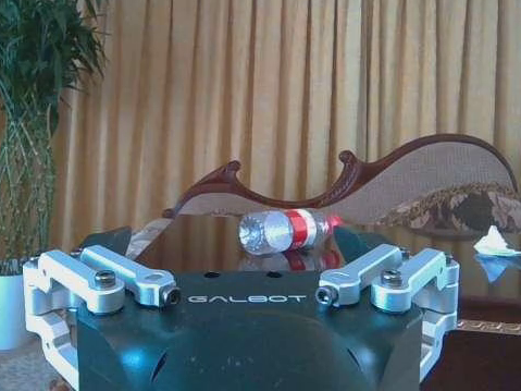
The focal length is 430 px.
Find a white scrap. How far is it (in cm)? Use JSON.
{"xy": [498, 244], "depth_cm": 69.5}
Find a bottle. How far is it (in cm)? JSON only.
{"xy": [286, 231], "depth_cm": 65.1}
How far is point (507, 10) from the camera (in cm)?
256.9
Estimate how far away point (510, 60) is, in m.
2.554
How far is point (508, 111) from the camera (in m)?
2.544
